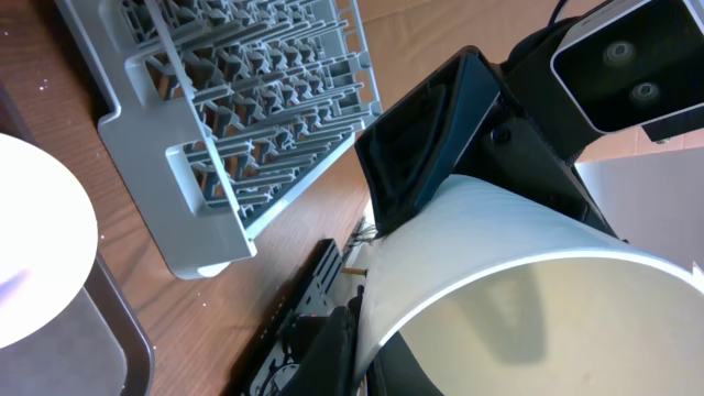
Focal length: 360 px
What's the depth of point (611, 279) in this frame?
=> Roughly 8.1 centimeters.
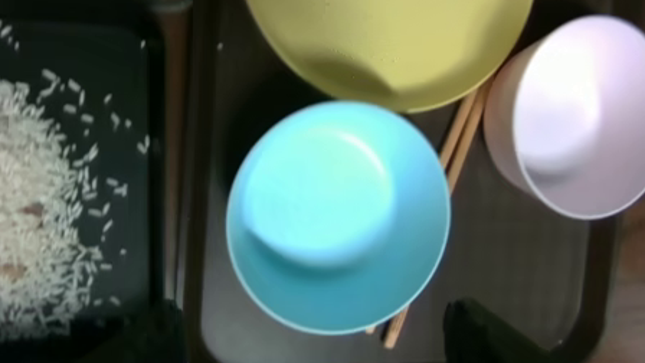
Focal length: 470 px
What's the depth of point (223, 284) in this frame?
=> Roughly 27.4 centimeters.
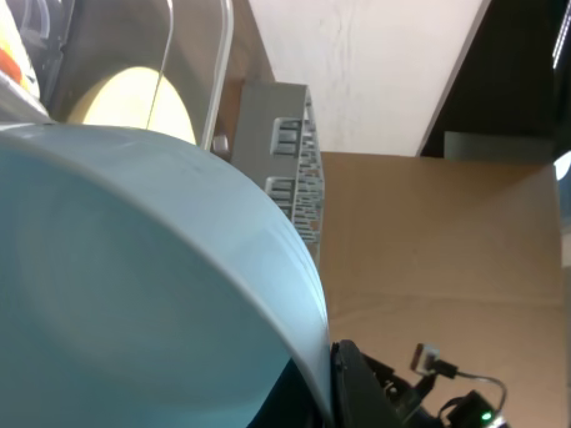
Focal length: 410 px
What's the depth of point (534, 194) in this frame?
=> Roughly 108.9 centimeters.
